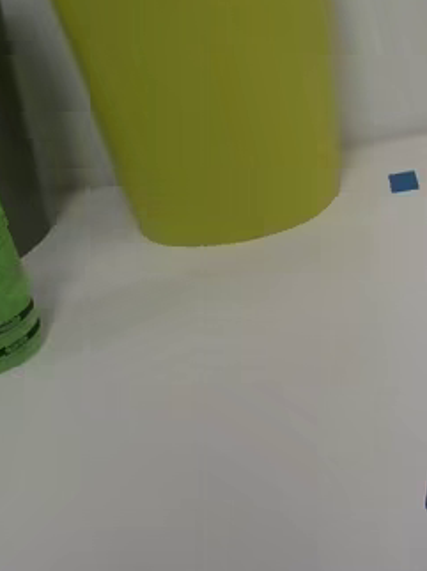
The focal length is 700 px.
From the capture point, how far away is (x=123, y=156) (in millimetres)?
480

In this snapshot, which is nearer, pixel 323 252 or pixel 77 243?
pixel 323 252

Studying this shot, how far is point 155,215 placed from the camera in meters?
0.490

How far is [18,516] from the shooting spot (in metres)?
0.275

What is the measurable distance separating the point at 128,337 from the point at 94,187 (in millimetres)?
305

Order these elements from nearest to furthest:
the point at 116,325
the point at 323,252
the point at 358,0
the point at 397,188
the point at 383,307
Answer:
the point at 383,307 < the point at 116,325 < the point at 323,252 < the point at 397,188 < the point at 358,0

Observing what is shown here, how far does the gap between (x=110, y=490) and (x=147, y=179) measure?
0.816 ft

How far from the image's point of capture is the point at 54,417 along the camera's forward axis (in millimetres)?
333

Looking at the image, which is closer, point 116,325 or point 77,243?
point 116,325

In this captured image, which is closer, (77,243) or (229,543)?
(229,543)

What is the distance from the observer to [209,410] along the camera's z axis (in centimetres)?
31.6

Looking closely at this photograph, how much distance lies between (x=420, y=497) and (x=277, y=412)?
0.248 feet

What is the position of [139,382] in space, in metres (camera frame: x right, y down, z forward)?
(-0.038, 0.048, 0.348)

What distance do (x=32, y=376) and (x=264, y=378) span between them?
12.9cm

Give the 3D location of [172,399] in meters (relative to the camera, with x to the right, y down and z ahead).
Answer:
(-0.019, 0.054, 0.329)

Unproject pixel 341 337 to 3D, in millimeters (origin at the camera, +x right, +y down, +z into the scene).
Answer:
(63, 26, 349)

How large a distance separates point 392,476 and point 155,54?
0.918 feet

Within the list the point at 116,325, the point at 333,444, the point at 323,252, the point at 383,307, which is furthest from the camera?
the point at 323,252

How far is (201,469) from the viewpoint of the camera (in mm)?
282

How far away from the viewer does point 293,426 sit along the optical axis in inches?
11.63

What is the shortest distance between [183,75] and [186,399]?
205 mm

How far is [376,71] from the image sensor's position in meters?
0.586

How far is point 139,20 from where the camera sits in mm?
406
